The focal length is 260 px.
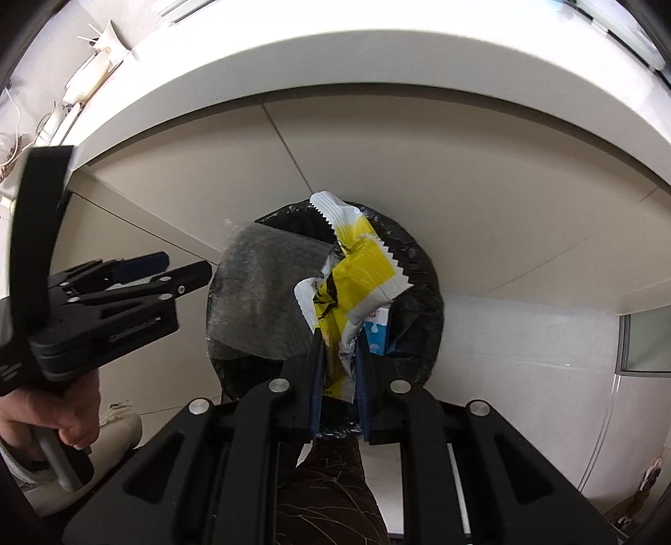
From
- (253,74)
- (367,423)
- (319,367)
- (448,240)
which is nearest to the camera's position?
(367,423)

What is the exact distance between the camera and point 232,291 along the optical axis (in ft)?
0.78

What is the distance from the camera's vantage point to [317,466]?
36.7 cm

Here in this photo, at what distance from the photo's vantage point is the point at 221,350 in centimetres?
23.2

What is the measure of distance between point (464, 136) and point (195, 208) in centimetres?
44.7

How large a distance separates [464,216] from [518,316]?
2.301ft

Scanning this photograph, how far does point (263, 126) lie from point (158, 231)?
487 mm

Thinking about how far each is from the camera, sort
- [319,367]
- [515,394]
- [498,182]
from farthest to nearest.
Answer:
[515,394] → [498,182] → [319,367]

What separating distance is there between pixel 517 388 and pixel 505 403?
68 mm

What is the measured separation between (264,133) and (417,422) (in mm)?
240

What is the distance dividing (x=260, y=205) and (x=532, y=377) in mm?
997

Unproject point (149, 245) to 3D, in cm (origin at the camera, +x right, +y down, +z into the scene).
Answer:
(-45.4, -6.5, 48.7)

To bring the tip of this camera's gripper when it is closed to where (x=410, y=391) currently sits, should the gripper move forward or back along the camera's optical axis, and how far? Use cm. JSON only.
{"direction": "back", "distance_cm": 5.6}

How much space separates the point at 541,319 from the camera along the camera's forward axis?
725mm

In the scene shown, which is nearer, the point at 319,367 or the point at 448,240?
the point at 319,367

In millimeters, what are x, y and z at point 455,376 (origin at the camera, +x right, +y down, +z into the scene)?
(379, 344, 754)

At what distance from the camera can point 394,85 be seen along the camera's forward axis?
0.13 metres

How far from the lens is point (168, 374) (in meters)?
0.57

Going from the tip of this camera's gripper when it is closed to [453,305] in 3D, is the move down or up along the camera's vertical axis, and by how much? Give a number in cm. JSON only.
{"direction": "down", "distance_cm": 7.0}

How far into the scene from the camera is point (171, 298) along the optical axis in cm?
10.0

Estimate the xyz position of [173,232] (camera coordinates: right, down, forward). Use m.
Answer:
(-0.432, -0.105, 0.557)

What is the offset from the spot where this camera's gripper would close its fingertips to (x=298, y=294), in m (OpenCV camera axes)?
(-0.025, -0.025, 0.011)

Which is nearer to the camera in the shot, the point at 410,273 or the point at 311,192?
the point at 410,273

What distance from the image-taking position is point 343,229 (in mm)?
110

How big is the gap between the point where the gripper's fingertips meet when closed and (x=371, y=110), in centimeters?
15.9

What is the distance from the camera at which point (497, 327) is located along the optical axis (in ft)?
2.48

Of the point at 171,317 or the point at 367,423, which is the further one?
the point at 171,317
